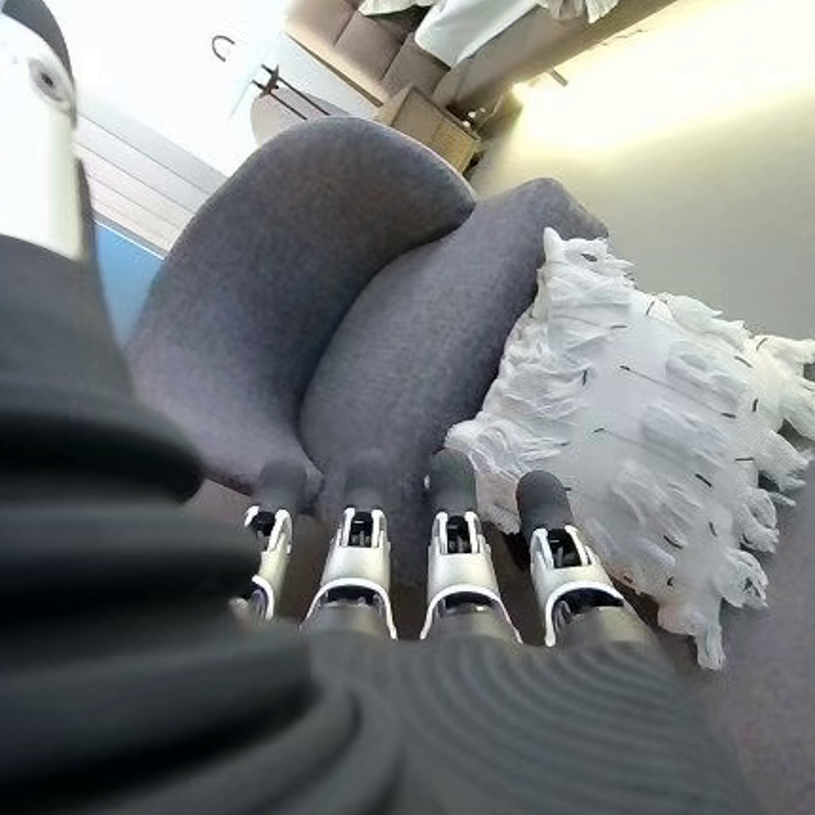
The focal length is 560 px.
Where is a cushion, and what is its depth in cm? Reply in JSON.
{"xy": [660, 419], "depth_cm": 65.5}
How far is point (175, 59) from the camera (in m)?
1.945
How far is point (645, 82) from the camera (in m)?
1.372
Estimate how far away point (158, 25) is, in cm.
190.2
